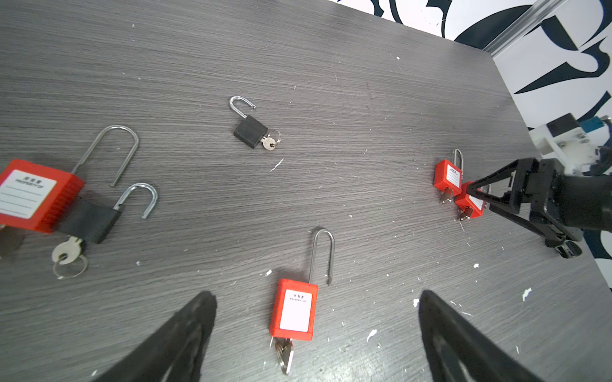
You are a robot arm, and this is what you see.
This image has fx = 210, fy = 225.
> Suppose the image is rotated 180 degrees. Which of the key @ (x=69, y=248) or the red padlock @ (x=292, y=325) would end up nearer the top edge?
The red padlock
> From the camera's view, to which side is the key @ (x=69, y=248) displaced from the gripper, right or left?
Left
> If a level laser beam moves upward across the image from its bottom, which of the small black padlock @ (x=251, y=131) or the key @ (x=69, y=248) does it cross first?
The key
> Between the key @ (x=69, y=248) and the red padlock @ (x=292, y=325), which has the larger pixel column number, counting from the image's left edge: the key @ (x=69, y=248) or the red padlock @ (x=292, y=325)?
The red padlock
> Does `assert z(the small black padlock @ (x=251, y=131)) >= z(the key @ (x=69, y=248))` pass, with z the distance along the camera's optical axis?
Yes
